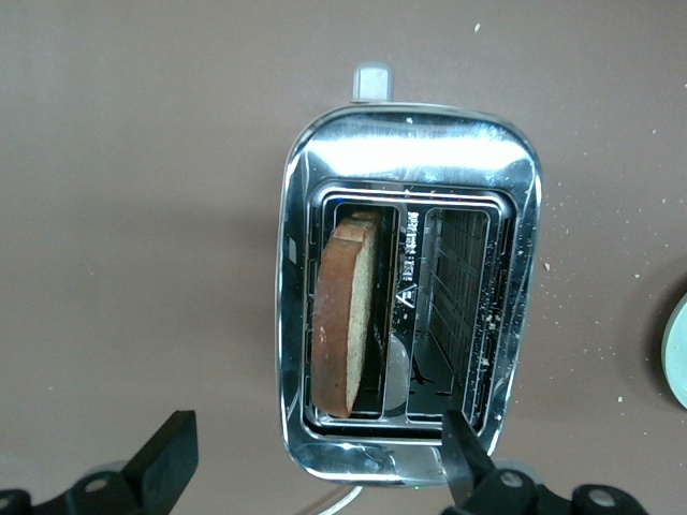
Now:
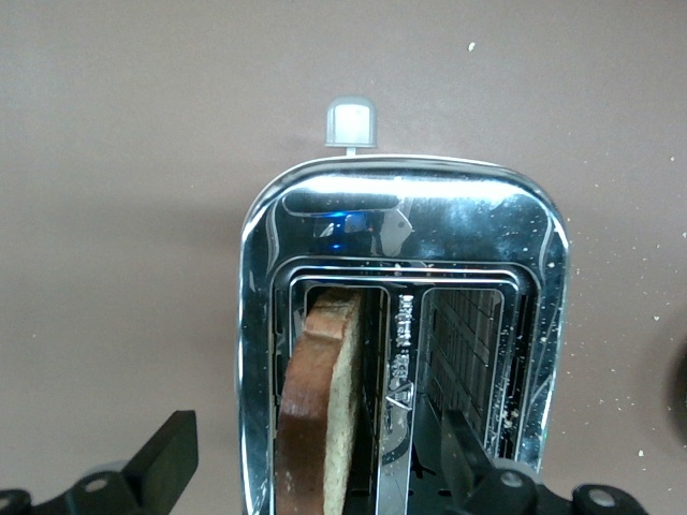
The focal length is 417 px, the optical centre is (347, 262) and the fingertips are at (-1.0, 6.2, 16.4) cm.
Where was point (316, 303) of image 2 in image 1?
[342, 220]
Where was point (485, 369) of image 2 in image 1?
[475, 282]
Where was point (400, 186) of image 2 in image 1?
[411, 125]
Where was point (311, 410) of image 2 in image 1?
[340, 282]
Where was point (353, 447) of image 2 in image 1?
[367, 346]
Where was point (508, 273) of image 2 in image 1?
[493, 199]
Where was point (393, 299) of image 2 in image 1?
[403, 216]
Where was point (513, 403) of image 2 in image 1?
[496, 309]
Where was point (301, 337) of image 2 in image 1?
[331, 239]
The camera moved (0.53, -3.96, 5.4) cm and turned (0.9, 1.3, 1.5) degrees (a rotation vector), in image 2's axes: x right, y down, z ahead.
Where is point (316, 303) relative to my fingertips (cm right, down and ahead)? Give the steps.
Same point in image 1: (342, 220)
Lens distortion: small
Without the rotation = (342, 220) rotated by (-0.9, -1.3, -1.5) degrees = (332, 227)
Shift in y = 227 − 303 = -76 px
Pixels from centre = 227 − 262 = -35 px
Depth = (focal length × move down − pixels from centre × move ahead) / shift = (417 × (-3.96) − (-35) × 5.4) / (-76) = (-1651.32 − (-189)) / (-76) = -1462.32 / (-76) = 19.2 cm
Right of the camera = (x − centre x) × depth / focal length = (316 − 347) × 19.2 / 417 = -1.4 cm
Down from the camera = (y − centre y) × depth / focal length = (303 − 262) × 19.2 / 417 = 1.9 cm
From the fingertips = (right, down, depth) − fingertips = (-1.4, 1.9, 19.2) − (-1.0, 6.2, 16.4) = (-0.4, -4.3, 2.8) cm
Between the fingers? no
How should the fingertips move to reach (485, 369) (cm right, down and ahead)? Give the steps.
Same point in image 1: (475, 282)
Lens distortion: small
Without the rotation = (475, 282) rotated by (-0.9, -1.3, -1.5) degrees = (465, 285)
Shift in y = 285 − 369 = -84 px
Pixels from centre = 285 − 262 = 23 px
Depth = (focal length × move down − pixels from centre × move ahead) / shift = (417 × (-3.96) − 23 × 5.4) / (-84) = (-1651.32 − 124.2) / (-84) = -1775.52 / (-84) = 21.1 cm
Right of the camera = (x − centre x) × depth / focal length = (485 − 347) × 21.1 / 417 = 7.0 cm
Down from the camera = (y − centre y) × depth / focal length = (369 − 262) × 21.1 / 417 = 5.4 cm
From the fingertips = (right, down, depth) − fingertips = (7.0, 5.4, 21.1) − (-1.0, 6.2, 16.4) = (8.0, -0.8, 4.7) cm
Between the fingers? no
